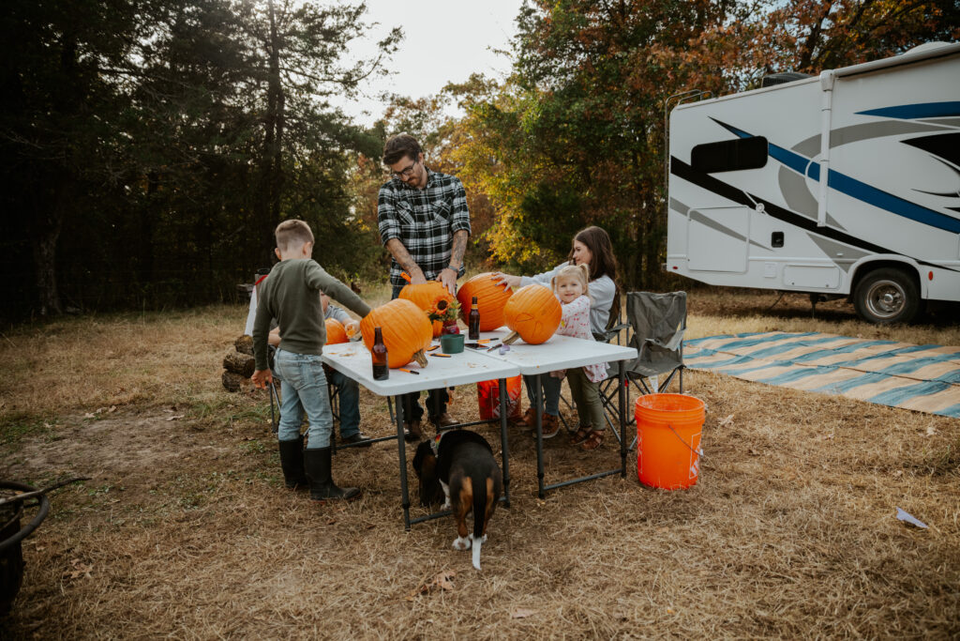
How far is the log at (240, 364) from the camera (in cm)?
548.4
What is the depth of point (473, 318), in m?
3.46
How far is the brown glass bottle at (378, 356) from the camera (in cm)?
257.4
